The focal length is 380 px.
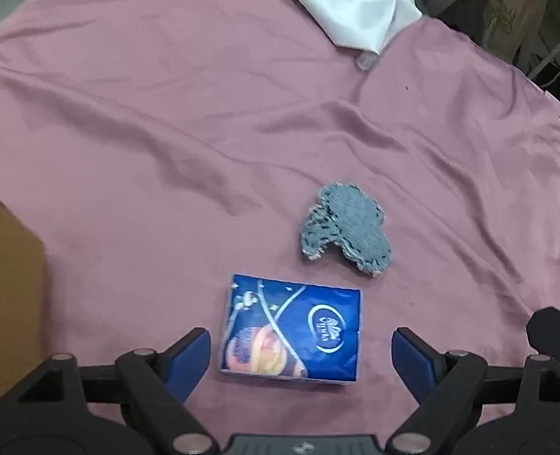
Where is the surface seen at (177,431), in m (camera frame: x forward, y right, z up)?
(0.062, -0.020, -0.039)

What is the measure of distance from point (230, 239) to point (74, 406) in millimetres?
160

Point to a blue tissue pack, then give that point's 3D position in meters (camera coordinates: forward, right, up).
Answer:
[291,329], at (0.183, 0.006, -0.051)

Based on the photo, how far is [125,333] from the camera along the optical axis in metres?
0.184

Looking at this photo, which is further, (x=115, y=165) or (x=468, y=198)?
(x=468, y=198)

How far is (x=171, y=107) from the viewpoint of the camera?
25.2cm

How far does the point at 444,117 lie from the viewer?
0.318 m

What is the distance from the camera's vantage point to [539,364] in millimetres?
78

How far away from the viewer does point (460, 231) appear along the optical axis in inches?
10.25

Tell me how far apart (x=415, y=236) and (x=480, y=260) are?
5.6cm

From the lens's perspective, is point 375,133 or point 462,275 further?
point 375,133

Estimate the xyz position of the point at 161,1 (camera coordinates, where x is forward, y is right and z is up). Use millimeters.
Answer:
(309, -119, 224)

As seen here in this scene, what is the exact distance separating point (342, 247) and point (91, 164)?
166 mm

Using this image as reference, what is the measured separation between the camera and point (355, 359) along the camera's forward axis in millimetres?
181

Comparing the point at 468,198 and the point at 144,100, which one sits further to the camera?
the point at 468,198

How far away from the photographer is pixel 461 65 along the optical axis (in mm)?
368

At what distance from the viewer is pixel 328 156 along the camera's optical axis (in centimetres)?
26.4

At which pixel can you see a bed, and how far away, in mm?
[155, 110], 248 mm
